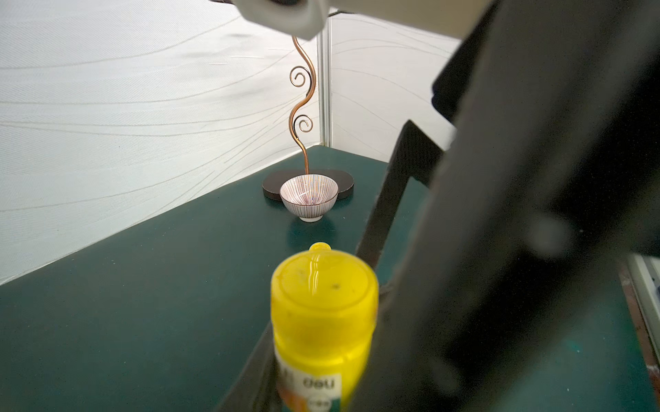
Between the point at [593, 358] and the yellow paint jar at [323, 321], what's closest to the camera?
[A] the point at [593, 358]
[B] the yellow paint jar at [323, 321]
[B]
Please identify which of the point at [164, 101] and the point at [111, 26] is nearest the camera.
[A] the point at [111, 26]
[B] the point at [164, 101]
[A]
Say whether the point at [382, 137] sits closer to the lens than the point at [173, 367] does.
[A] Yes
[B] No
[B]
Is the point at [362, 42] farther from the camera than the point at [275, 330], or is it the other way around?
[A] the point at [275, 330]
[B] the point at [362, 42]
[B]
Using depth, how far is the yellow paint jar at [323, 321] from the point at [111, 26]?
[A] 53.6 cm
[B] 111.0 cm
[A]
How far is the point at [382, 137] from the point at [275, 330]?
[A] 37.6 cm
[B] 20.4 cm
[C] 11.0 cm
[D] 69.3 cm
[D]
